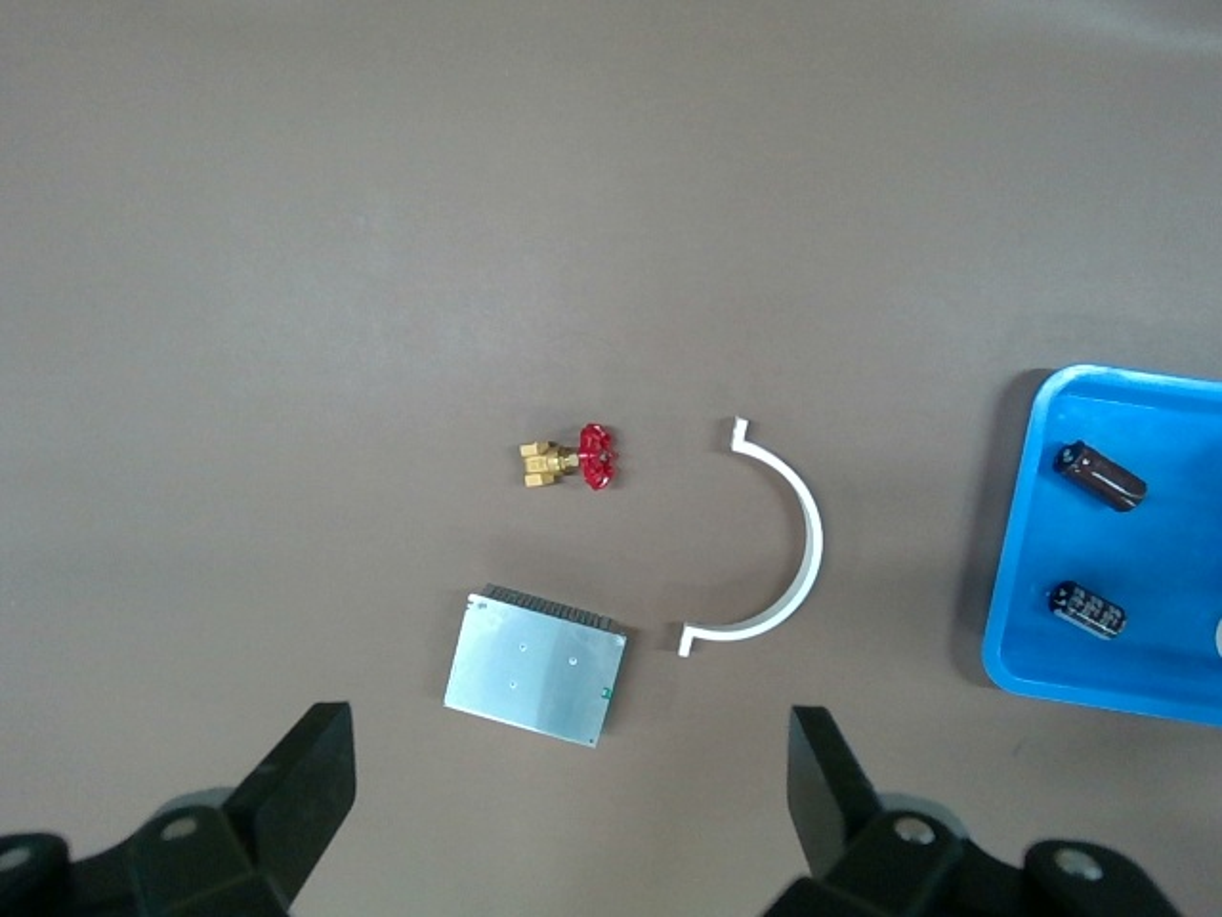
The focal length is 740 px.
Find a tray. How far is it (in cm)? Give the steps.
Pixel: (1152, 558)
Edges: (1099, 706), (1146, 373)
Apparent span = √((1146 − 1099)² + (706 − 373)²) = 336 px
True span ≈ 26.2 cm
Distance = focal length × true span ÷ apparent span = 740 × 26.2 ÷ 336 = 57.7 cm
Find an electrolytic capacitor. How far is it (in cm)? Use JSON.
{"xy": [1079, 463], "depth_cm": 56.7}
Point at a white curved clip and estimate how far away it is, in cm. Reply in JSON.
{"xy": [757, 625], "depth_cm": 59.5}
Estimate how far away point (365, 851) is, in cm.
66.0
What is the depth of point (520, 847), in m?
0.652
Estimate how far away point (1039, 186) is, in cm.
57.0
